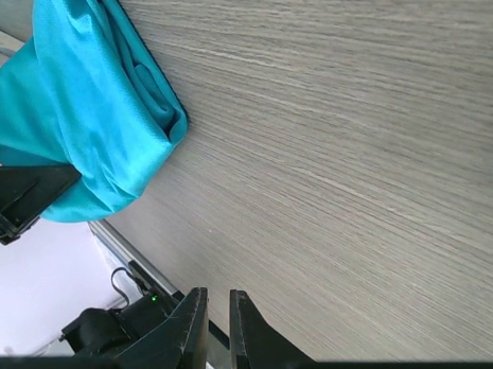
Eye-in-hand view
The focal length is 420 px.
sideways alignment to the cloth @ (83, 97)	Left: 108 mm.
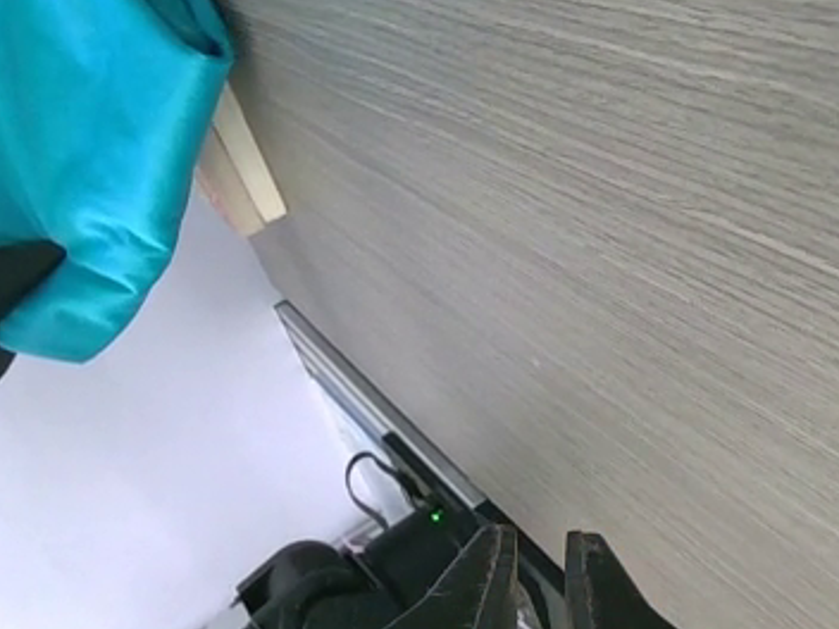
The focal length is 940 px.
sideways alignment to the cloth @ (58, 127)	Left: 256 mm.
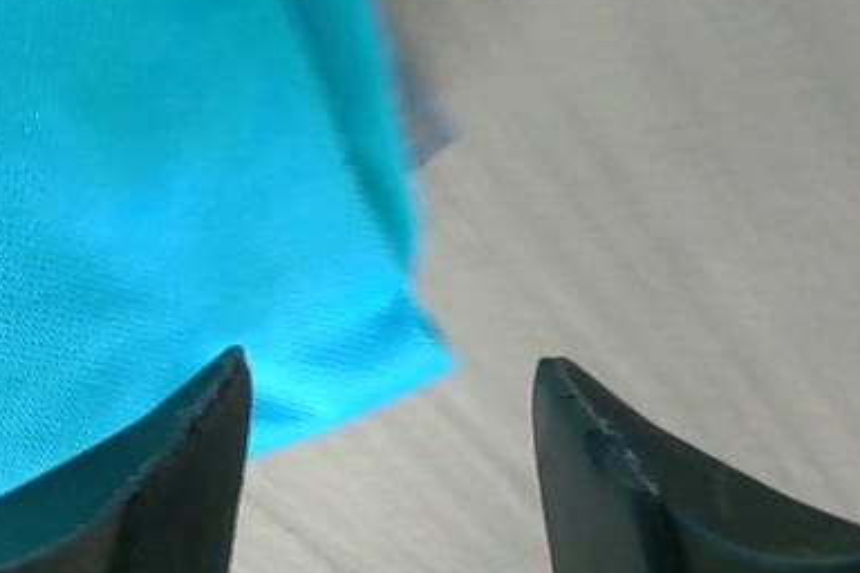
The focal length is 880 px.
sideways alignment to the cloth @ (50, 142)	Left: 67 mm.
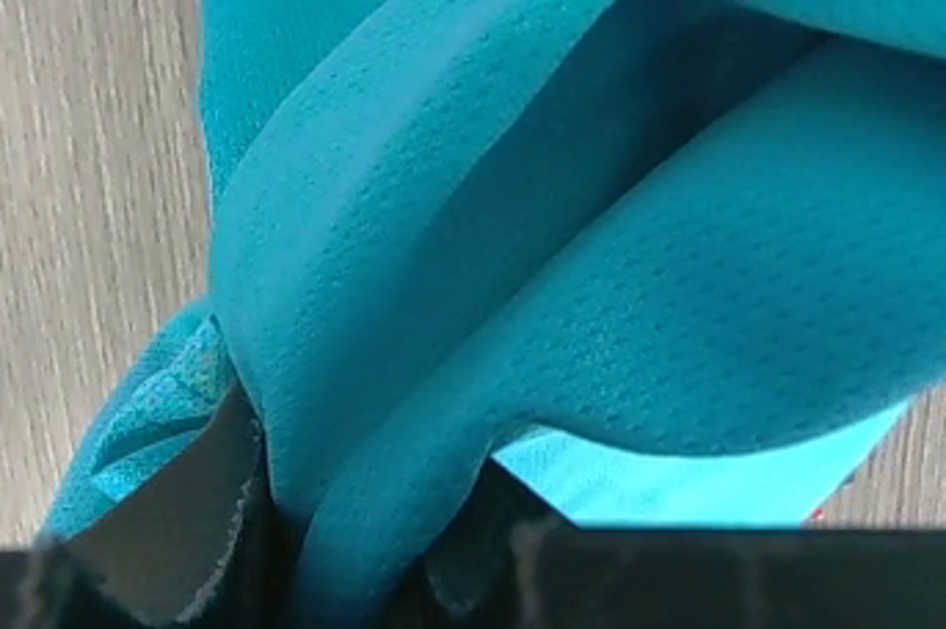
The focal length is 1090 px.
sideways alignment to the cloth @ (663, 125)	Right: 34 mm.
